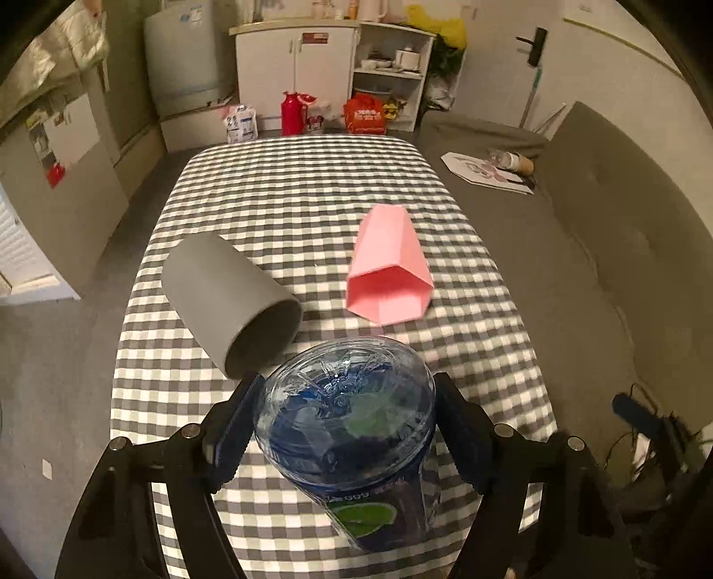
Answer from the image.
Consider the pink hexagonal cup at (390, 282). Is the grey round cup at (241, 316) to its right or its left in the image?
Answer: Left.
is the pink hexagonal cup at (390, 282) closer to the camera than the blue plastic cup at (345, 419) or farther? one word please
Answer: Farther.
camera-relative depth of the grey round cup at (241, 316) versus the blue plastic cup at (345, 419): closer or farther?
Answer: Farther.
